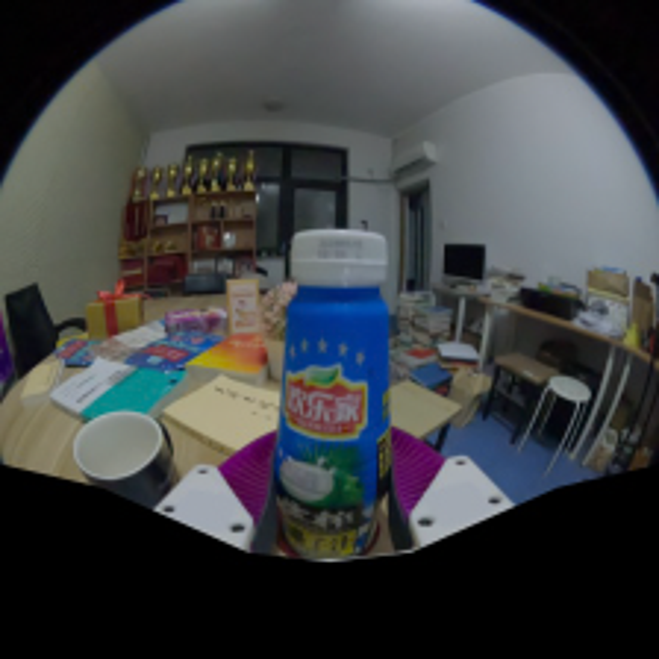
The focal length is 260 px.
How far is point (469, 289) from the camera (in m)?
2.057
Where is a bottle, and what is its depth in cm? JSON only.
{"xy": [333, 457], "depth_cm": 9.1}
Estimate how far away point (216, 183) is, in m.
2.546
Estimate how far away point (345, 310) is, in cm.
8.6
